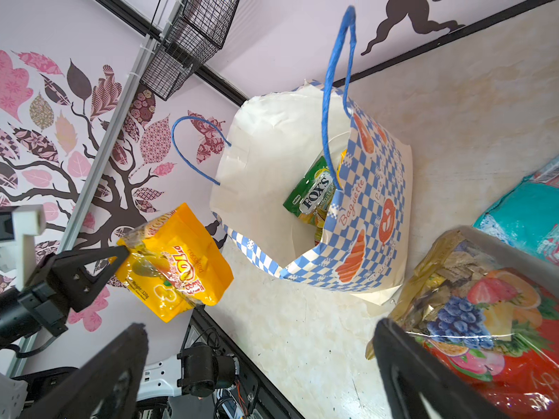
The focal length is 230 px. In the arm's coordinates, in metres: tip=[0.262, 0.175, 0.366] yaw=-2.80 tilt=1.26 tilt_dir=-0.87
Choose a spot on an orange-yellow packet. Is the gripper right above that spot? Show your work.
Orange-yellow packet: pixel (173, 264)
Going straight down, the gripper lands at: (467, 370)
Gap right in the image ≈ -0.221 m
Gap up in the image ≈ 0.106 m
Image right, in the arm's axes = (cos(yaw), sin(yaw)) = (cos(-2.80), sin(-2.80)) = (-0.942, -0.335)
Image up, in the arm's axes = (-sin(yaw), cos(yaw)) = (0.335, -0.942)
Move = gap right · image right + gap up · image up = -0.221 · (-0.942, -0.335) + 0.106 · (0.335, -0.942) = (0.244, -0.026) m
New position = tip + move = (0.262, 0.175) + (0.244, -0.026) = (0.506, 0.149) m
Length of the move = √(0.244² + (-0.026)²) = 0.245 m
Lined up (within 0.02 m)? 0.245 ≥ 0.02, so no
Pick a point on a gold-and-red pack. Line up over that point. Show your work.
Gold-and-red pack: pixel (500, 315)
Going straight down, the gripper lands at: (467, 370)
Gap right in the image ≈ 0.051 m
Gap up in the image ≈ 0.039 m
Image right, in the arm's axes = (cos(yaw), sin(yaw)) = (cos(-2.80), sin(-2.80)) = (-0.942, -0.335)
Image up, in the arm's axes = (-sin(yaw), cos(yaw)) = (0.335, -0.942)
Move = gap right · image right + gap up · image up = 0.051 · (-0.942, -0.335) + 0.039 · (0.335, -0.942) = (-0.035, -0.054) m
New position = tip + move = (0.262, 0.175) + (-0.035, -0.054) = (0.227, 0.121) m
Length of the move = √((-0.035)² + (-0.054)²) = 0.064 m
Lined up already (within 0.02 m)? 0.064 ≥ 0.02, so no
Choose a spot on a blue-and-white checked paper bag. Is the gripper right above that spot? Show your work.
Blue-and-white checked paper bag: pixel (369, 224)
Going straight down, the gripper lands at: (467, 370)
Gap right in the image ≈ -0.009 m
Gap up in the image ≈ 0.123 m
Image right, in the arm's axes = (cos(yaw), sin(yaw)) = (cos(-2.80), sin(-2.80)) = (-0.942, -0.335)
Image up, in the arm's axes = (-sin(yaw), cos(yaw)) = (0.335, -0.942)
Move = gap right · image right + gap up · image up = -0.009 · (-0.942, -0.335) + 0.123 · (0.335, -0.942) = (0.050, -0.113) m
New position = tip + move = (0.262, 0.175) + (0.050, -0.113) = (0.312, 0.062) m
Length of the move = √(0.050² + (-0.113)²) = 0.124 m
Lined up (within 0.02 m)? 0.124 ≥ 0.02, so no
